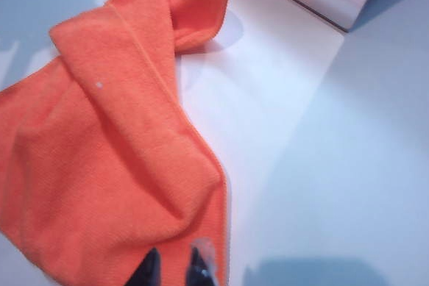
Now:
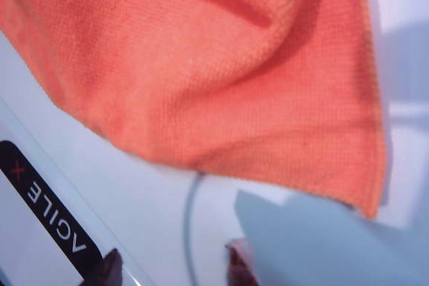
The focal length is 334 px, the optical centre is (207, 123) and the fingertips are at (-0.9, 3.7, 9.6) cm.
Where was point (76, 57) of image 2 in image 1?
[45, 200]
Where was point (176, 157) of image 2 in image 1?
out of view
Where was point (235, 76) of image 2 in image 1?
[155, 240]
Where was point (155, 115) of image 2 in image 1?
[95, 254]
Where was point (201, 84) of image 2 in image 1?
[134, 240]
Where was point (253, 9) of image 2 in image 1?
[175, 208]
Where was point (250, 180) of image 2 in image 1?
out of view
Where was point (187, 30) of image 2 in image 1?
[130, 204]
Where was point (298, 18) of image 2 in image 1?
[194, 218]
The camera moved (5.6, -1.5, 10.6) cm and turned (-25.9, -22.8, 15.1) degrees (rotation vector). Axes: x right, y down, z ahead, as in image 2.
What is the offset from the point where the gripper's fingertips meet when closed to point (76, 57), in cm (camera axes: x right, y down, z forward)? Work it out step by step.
Match in image 1: (45, 200)
Lens distortion: small
Corrected for the turn = (45, 200) rotated by (25.9, 22.8, -15.1) degrees = (194, 65)
Shift in x = 194 - 76 = 118 px
Pixels from centre = 194 - 207 = -13 px
Depth = (focal length * move right - pixels from centre * move ahead) / shift = (334 * 5.6 - (-13) * 10.6) / 118 = (1870.4 - (-137.8)) / 118 = 2008.2 / 118 = 17.0 cm
Right of the camera = (x - centre x) * depth / focal length = (76 - 207) * 17.0 / 334 = -6.7 cm
Down from the camera = (y - centre y) * depth / focal length = (57 - 123) * 17.0 / 334 = -3.4 cm
From the fingertips = (right, down, depth) - fingertips = (-6.7, -3.4, 17.0) - (-0.9, 3.7, 9.6) = (-5.8, -7.1, 7.4) cm
Is that point where the fingertips would close? no
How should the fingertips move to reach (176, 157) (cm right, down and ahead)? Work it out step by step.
Match in image 1: out of view, so can't triangulate
Depth by eye ≈ 15.2 cm
Right of the camera = (x - centre x) * depth / focal length = (176 - 207) * 15.2 / 334 = -1.4 cm
Down from the camera = (y - centre y) * depth / focal length = (157 - 123) * 15.2 / 334 = 1.5 cm
From the fingertips = (right, down, depth) - fingertips = (-1.4, 1.5, 15.2) - (-0.9, 3.7, 9.6) = (-0.5, -2.2, 5.6) cm
Is that point where the fingertips would close? no
